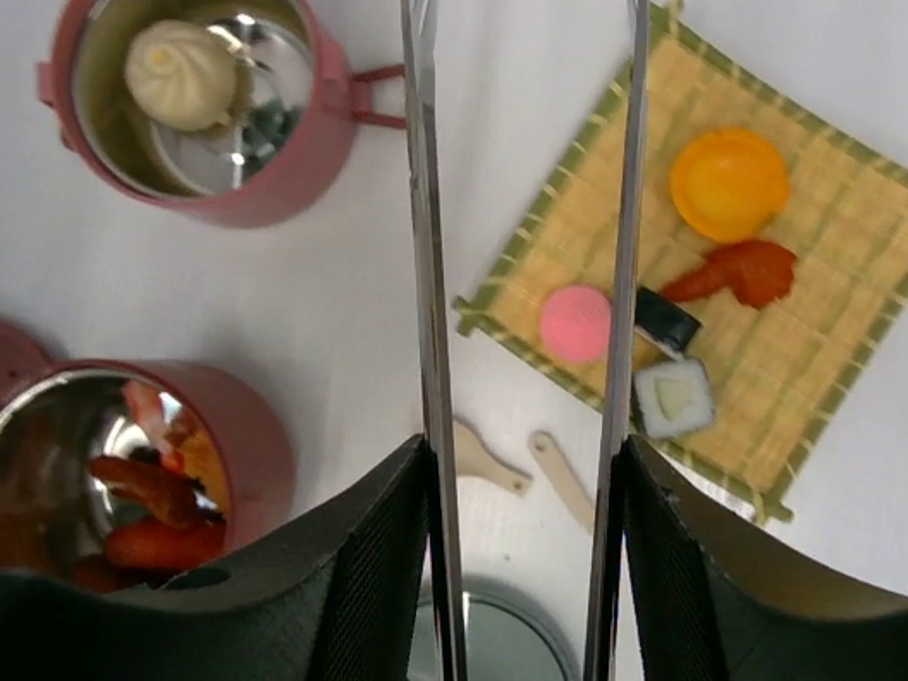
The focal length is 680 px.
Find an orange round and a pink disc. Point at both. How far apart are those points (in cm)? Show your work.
Orange round: pixel (730, 179), depth ≈ 36.7 cm
Pink disc: pixel (576, 310), depth ≈ 38.8 cm
Difference across the image ≈ 10.8 cm
Depth difference = 38.8 - 36.7 = 2.1 cm
Distance = √(difference across the image² + depth difference²) = √(10.8² + 2.1²) = 11.0 cm
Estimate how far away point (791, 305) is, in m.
0.392
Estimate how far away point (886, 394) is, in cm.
39.5
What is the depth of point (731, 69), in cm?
38.5
